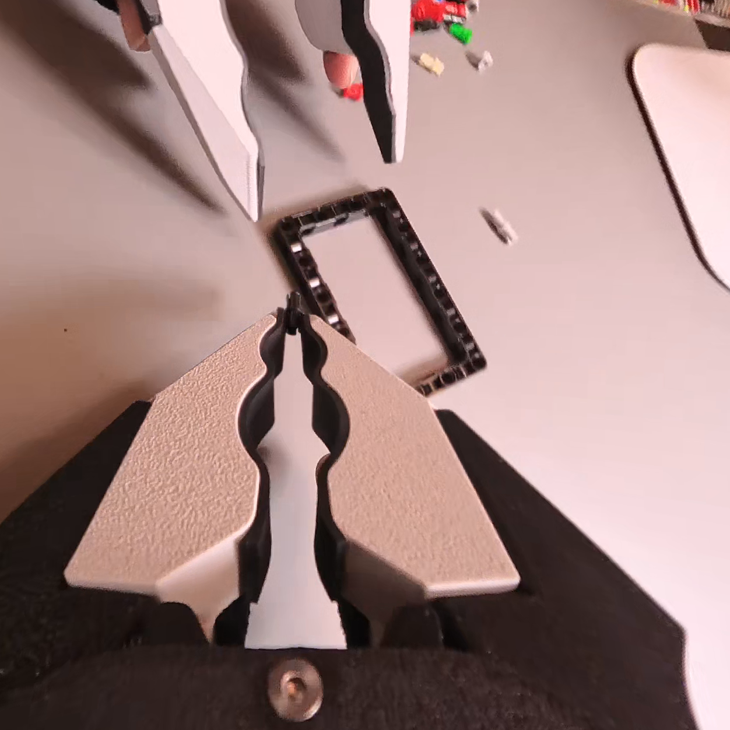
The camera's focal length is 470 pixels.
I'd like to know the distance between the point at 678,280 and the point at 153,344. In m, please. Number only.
0.259

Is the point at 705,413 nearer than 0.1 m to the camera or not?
no

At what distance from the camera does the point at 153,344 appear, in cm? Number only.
15.6

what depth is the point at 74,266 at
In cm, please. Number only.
15.2

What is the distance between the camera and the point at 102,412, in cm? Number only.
14.4

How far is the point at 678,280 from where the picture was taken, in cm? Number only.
26.7

